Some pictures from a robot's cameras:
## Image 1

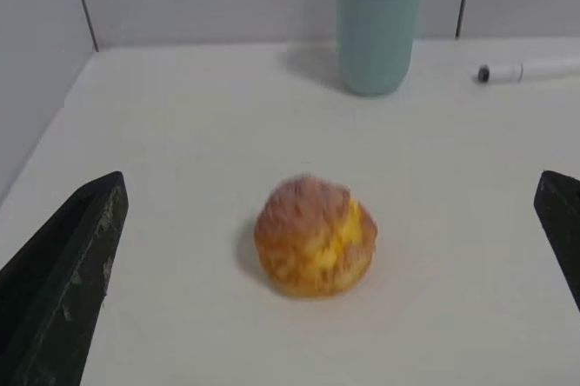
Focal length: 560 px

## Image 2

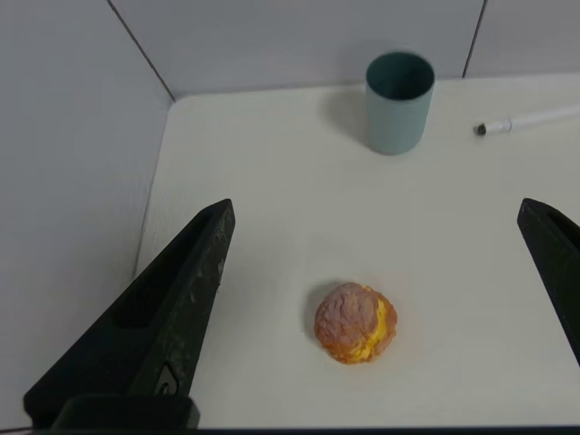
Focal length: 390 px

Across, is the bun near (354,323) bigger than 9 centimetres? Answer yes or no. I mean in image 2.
no
